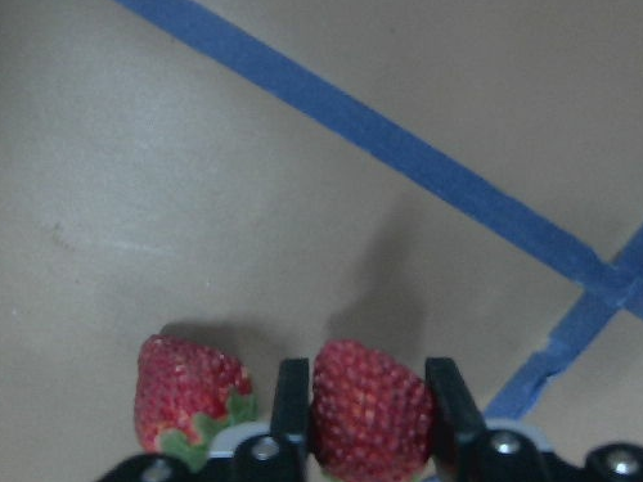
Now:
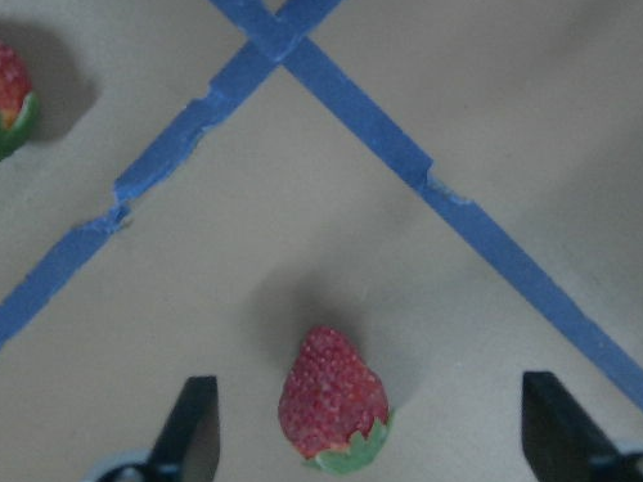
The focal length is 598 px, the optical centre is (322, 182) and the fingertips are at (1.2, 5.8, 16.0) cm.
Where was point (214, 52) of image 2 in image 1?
[552, 307]
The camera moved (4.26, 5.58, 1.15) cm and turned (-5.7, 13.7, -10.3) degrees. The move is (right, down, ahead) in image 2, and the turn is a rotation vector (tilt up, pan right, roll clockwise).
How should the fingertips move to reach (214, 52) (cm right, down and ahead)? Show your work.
Match in image 1: (552, 307)
Lens distortion: small
Without the rotation = (552, 307) rotated by (5.7, -13.7, 10.3) degrees = (379, 265)
Shift in y = 265 - 52 = 213 px
Pixels from centre = 265 - 182 = 83 px
Depth = (focal length * move down - pixels from centre * move ahead) / shift = (598 * 5.58 - 83 * 1.15) / 213 = (3336.84 - 95.45) / 213 = 3241.39 / 213 = 15.2 cm
Right of the camera = (x - centre x) * depth / focal length = (214 - 322) * 15.2 / 598 = -2.7 cm
Down from the camera = (y - centre y) * depth / focal length = (52 - 182) * 15.2 / 598 = -3.3 cm
From the fingertips = (right, down, depth) - fingertips = (-2.7, -3.3, 15.2) - (1.2, 5.8, 16.0) = (-3.9, -9.1, -0.8) cm
Between the fingers? no
